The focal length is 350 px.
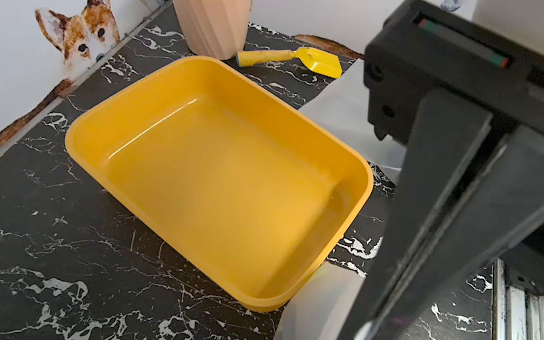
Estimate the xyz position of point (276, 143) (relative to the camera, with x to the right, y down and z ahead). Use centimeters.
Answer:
(1.1, -3.7, 55.8)

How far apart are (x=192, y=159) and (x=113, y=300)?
0.203 m

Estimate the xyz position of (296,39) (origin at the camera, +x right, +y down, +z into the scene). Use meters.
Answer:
(0.057, -0.255, 0.762)

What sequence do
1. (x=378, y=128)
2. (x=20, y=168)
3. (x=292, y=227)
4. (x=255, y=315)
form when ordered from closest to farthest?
(x=378, y=128)
(x=255, y=315)
(x=292, y=227)
(x=20, y=168)

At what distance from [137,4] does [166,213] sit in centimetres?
44.7

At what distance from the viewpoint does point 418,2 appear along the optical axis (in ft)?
0.374

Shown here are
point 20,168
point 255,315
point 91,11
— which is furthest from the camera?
point 91,11

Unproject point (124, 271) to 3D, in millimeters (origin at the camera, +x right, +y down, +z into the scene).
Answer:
(-173, 116, 449)

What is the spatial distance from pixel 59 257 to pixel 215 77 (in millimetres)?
309

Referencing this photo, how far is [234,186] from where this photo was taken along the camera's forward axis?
1.699 feet

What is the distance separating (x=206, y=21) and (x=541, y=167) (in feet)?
1.963

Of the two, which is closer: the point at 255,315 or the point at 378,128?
the point at 378,128

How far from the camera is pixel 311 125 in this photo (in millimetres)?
505

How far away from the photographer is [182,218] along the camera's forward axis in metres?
0.485

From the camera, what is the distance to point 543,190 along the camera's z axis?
0.257 feet

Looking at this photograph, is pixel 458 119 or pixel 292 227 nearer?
pixel 458 119

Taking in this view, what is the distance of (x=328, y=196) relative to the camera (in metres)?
0.512

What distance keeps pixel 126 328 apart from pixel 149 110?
288 millimetres

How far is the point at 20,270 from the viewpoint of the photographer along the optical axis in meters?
0.448

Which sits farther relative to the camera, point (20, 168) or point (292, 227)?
point (20, 168)

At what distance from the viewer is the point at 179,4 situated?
1.998 feet

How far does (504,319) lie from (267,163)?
0.393 meters

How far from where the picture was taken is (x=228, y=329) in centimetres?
40.8
